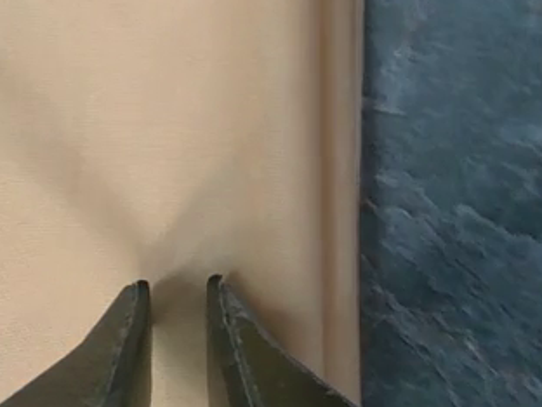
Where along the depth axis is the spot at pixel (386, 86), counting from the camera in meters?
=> 0.139 meters
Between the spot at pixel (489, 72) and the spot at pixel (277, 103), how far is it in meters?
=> 0.037 meters
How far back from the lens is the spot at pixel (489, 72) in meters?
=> 0.135 meters
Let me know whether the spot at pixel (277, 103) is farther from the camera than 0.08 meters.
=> yes
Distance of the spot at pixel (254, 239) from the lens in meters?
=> 0.148 meters
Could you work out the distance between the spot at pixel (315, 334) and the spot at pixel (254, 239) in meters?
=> 0.022 meters
